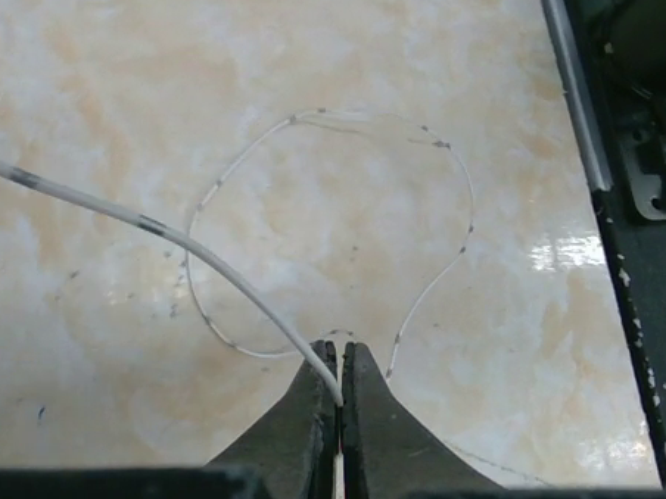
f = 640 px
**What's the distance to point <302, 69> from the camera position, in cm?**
31.1

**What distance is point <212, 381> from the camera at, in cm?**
25.3

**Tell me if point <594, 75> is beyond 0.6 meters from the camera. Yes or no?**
no

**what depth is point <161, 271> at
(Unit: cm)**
26.1

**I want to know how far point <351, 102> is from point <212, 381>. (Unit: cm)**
15.0

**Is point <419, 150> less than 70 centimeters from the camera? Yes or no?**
yes

